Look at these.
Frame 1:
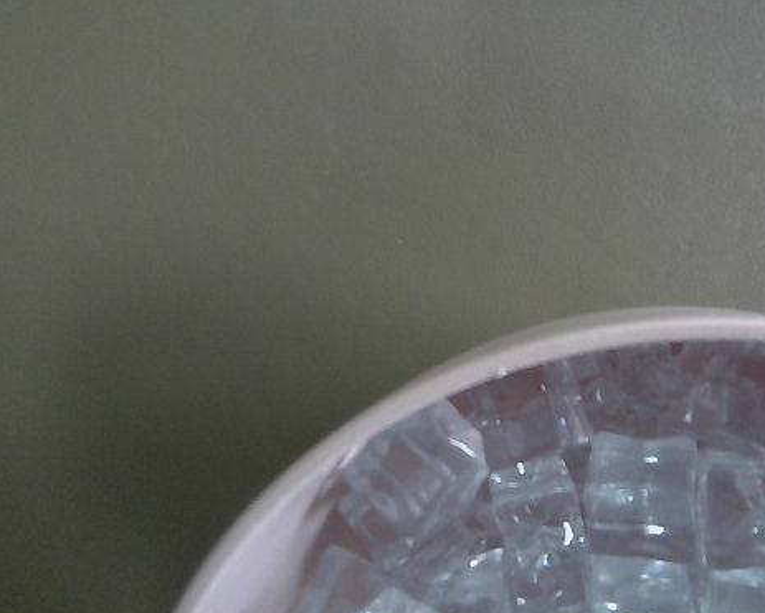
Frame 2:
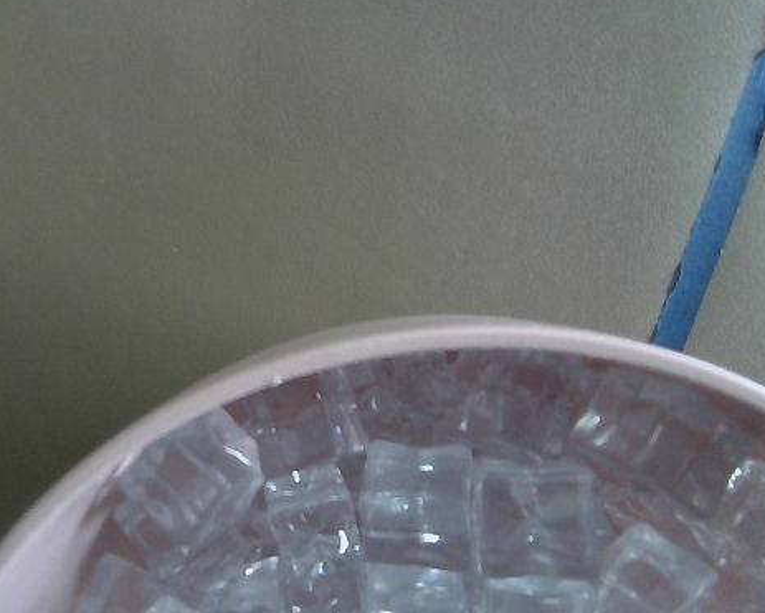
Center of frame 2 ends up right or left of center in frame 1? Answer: right
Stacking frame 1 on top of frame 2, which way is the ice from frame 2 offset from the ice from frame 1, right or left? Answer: left
